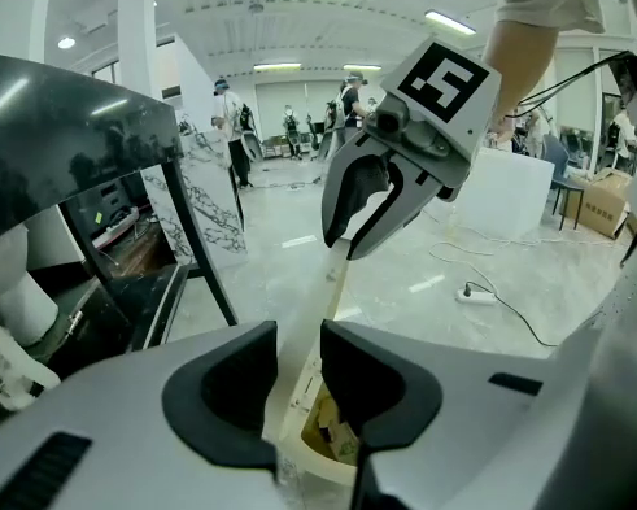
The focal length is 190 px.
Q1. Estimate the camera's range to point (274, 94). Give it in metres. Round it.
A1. 3.48

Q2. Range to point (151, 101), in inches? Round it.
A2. 10

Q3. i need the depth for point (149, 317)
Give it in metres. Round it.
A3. 0.40

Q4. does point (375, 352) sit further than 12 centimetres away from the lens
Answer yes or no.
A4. no

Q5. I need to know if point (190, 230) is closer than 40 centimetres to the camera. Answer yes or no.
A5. no

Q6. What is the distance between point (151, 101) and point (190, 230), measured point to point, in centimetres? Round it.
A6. 37

